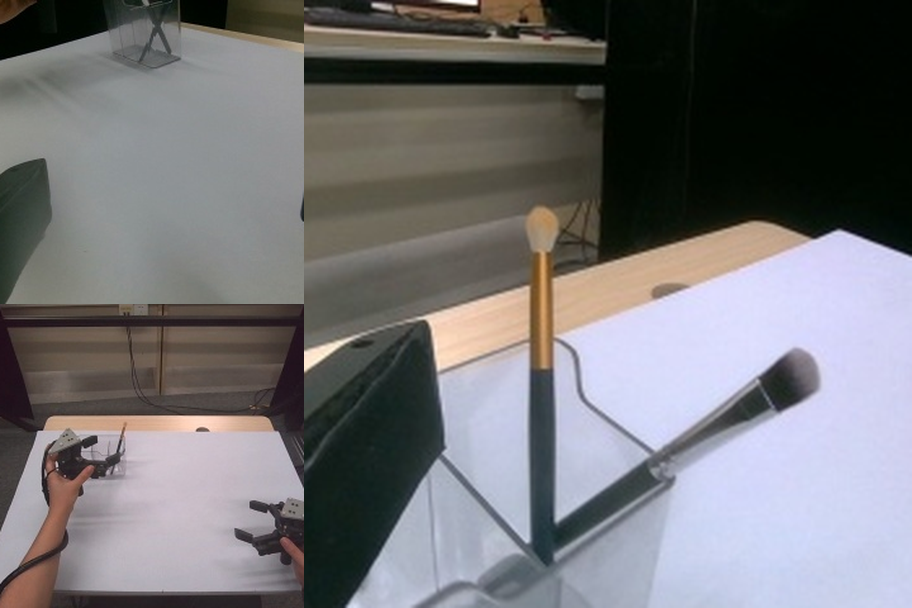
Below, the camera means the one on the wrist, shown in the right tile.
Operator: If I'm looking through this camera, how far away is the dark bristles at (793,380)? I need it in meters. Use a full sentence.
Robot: The depth of the dark bristles at (793,380) is 0.123 m.
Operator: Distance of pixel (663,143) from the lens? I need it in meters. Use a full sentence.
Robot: The distance between the lens and pixel (663,143) is 1.437 m.
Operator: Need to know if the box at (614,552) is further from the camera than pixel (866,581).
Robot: nope
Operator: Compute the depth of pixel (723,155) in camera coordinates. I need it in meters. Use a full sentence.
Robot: In camera coordinates, pixel (723,155) has a depth of 1.496 m.
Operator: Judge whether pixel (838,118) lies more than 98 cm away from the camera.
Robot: yep
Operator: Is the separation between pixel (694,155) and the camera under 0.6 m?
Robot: nope
